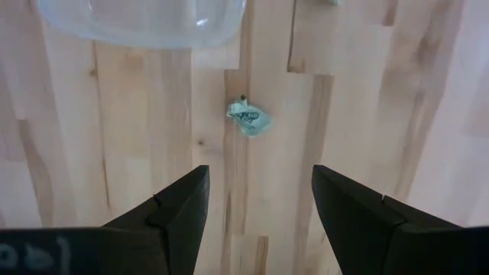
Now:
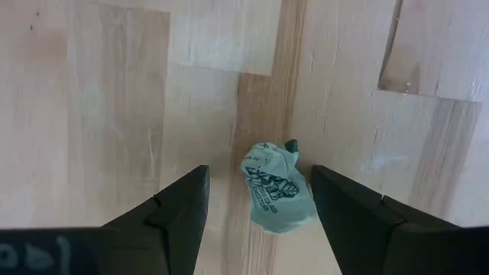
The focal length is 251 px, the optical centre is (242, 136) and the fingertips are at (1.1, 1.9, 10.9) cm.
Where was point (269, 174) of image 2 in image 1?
[241, 112]
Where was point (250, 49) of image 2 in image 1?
[228, 58]
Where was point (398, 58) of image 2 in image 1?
[294, 57]
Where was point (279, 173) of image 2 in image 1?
[245, 111]
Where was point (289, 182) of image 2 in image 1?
[252, 112]
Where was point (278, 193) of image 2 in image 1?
[250, 119]
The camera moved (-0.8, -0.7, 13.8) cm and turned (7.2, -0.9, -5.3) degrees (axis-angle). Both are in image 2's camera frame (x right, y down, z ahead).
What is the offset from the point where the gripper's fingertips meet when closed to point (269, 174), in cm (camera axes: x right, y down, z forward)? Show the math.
Match in image 1: (241, 112)
Lens distortion: small
Corrected for the turn = (241, 112) rotated by (-7.2, 0.9, 5.3) degrees = (246, 144)
Parallax in y = 144 - 174 = -30 px
Pixels from centre = 144 - 136 = 8 px
Depth = (focal length * move down - pixels from centre * move ahead) / parallax = (251 * (-0.7) - 8 * 13.8) / (-30) = (-175.7 - 110.4) / (-30) = -286.1 / (-30) = 9.5 cm
Right of the camera = (x - centre x) * depth / focal length = (269 - 242) * 9.5 / 251 = 1.0 cm
Down from the camera = (y - centre y) * depth / focal length = (174 - 136) * 9.5 / 251 = 1.4 cm
From the fingertips = (right, down, depth) - fingertips = (1.0, 1.4, 9.5) - (1.1, 1.9, 10.9) = (-0.1, -0.5, -1.4) cm
Between the fingers? yes
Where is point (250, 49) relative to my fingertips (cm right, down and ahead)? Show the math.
Match in image 1: (228, 58)
Lens distortion: small
Corrected for the turn = (228, 58) rotated by (-7.2, 0.9, 5.3) degrees = (238, 91)
Parallax in y = 91 - 49 = 42 px
Pixels from centre = 91 - 136 = -45 px
Depth = (focal length * move down - pixels from centre * move ahead) / parallax = (251 * (-0.7) - (-45) * 13.8) / 42 = (-175.7 - (-621)) / 42 = 445.3 / 42 = 10.6 cm
Right of the camera = (x - centre x) * depth / focal length = (250 - 242) * 10.6 / 251 = 0.3 cm
Down from the camera = (y - centre y) * depth / focal length = (49 - 136) * 10.6 / 251 = -3.7 cm
From the fingertips = (right, down, depth) - fingertips = (0.3, -3.7, 10.6) - (1.1, 1.9, 10.9) = (-0.8, -5.6, -0.3) cm
Between the fingers? no
